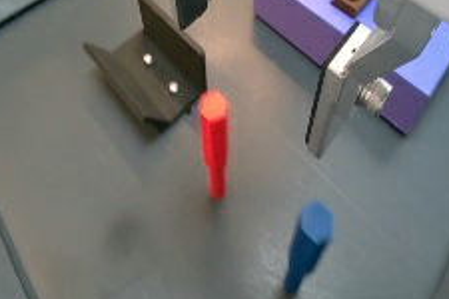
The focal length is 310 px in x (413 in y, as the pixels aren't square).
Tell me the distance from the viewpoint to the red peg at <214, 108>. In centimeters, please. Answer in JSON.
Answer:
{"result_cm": 23.6}
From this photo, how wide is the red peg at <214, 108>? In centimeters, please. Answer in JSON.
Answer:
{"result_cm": 1.8}
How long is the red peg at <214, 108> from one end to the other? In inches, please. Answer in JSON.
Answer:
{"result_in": 3.8}
